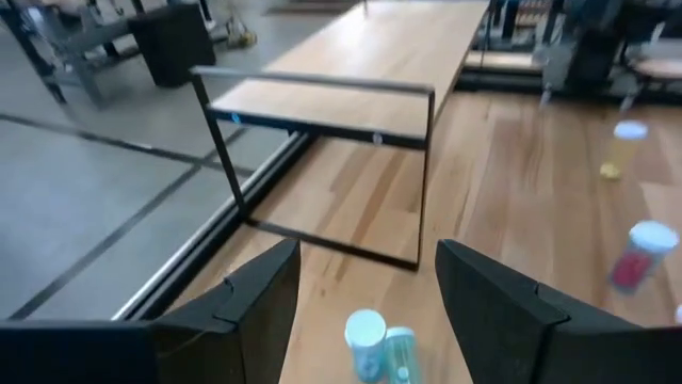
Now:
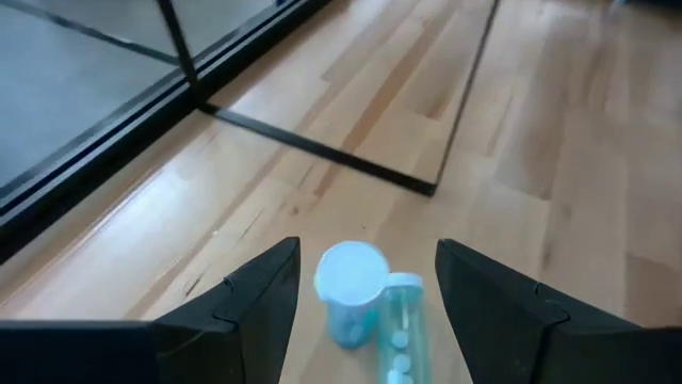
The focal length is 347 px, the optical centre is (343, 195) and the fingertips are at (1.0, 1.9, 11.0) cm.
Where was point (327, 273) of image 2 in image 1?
[351, 329]
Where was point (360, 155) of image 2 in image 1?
[365, 246]
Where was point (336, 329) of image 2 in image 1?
[360, 369]
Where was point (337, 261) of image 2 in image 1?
[357, 322]
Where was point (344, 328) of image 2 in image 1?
[366, 368]
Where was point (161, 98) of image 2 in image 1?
[221, 220]
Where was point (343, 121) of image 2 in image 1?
[349, 221]
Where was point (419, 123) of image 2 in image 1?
[403, 217]
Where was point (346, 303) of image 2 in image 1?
[364, 345]
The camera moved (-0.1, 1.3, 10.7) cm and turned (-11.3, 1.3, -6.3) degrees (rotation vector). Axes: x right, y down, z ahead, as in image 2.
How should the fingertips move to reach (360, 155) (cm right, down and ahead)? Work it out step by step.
In image 1: (365, 246)
Lens distortion: small
Without the rotation = (365, 246) rotated by (11.3, -1.3, 6.3) degrees = (355, 179)
Disparity in y = 179 - 155 = 24 px
Pixels from centre = 179 - 195 = -16 px
Depth = (focal length * move down - pixels from centre * move ahead) / disparity = (347 * 1.3 - (-16) * 10.7) / 24 = (451.1 - (-171.2)) / 24 = 622.3 / 24 = 25.9 cm
Right of the camera = (x - centre x) * depth / focal length = (360 - 343) * 25.9 / 347 = 1.3 cm
Down from the camera = (y - centre y) * depth / focal length = (155 - 195) * 25.9 / 347 = -3.0 cm
From the fingertips = (right, down, depth) - fingertips = (1.3, -3.0, 25.9) - (1.0, 1.9, 11.0) = (0.3, -4.9, 14.9) cm
Would closing now pinch that exact spot? no
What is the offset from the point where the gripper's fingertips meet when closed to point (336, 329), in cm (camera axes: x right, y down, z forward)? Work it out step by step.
In image 1: (360, 369)
Lens distortion: small
Without the rotation = (360, 369) rotated by (11.3, -1.3, 6.3) degrees = (337, 291)
Disparity in y = 291 - 329 = -38 px
Pixels from centre = 291 - 195 = 96 px
Depth = (focal length * move down - pixels from centre * move ahead) / disparity = (347 * 1.3 - 96 * 10.7) / (-38) = (451.1 - 1027.2) / (-38) = -576.1 / (-38) = 15.2 cm
Right of the camera = (x - centre x) * depth / focal length = (336 - 343) * 15.2 / 347 = -0.3 cm
Down from the camera = (y - centre y) * depth / focal length = (329 - 195) * 15.2 / 347 = 5.9 cm
From the fingertips = (right, down, depth) - fingertips = (-0.3, 5.9, 15.2) - (1.0, 1.9, 11.0) = (-1.3, 4.0, 4.2) cm
Would closing now pinch that exact spot? no
